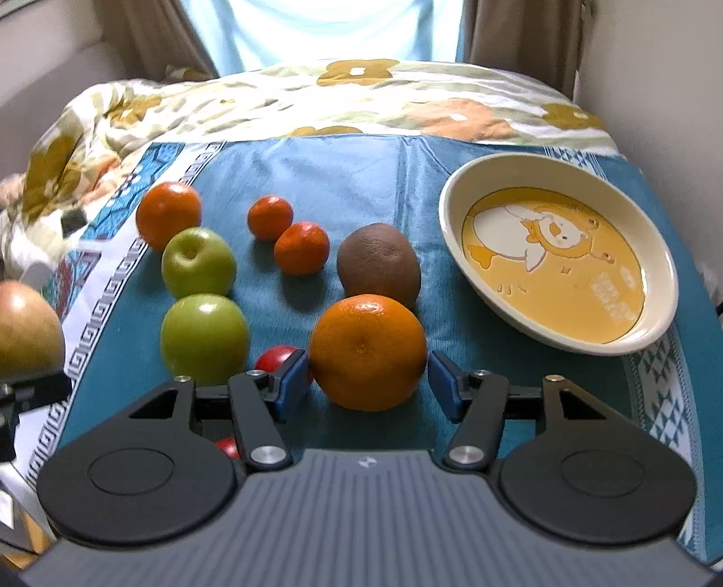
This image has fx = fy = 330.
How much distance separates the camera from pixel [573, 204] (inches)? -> Approximately 10.6 inches
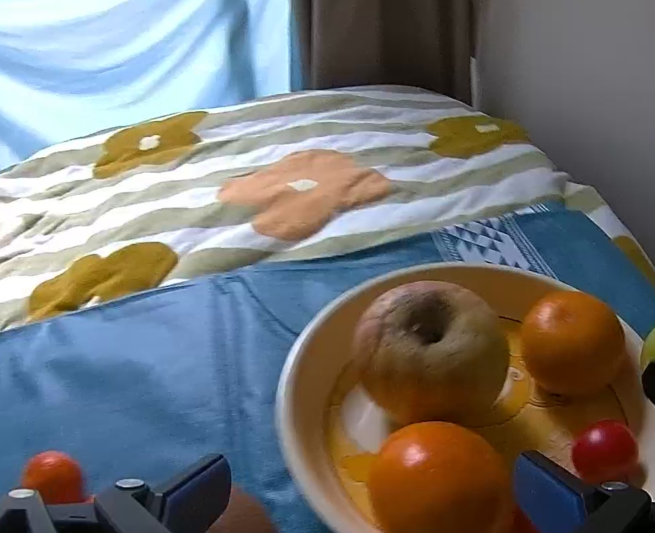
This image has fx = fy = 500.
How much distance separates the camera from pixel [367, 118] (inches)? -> Approximately 43.3 inches
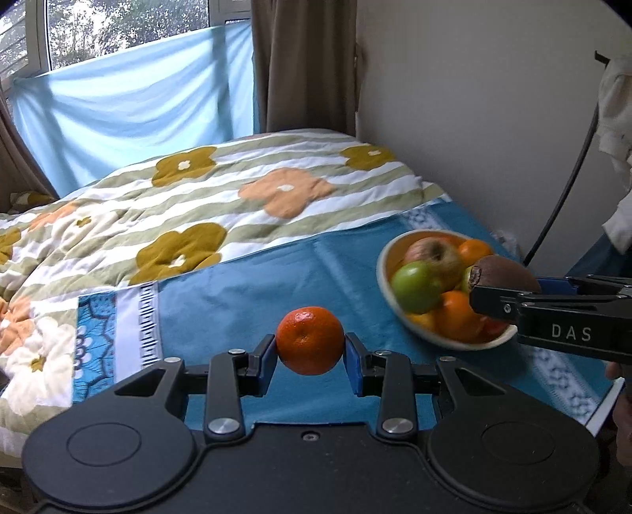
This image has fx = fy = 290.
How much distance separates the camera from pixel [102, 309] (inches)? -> Approximately 13.0 inches
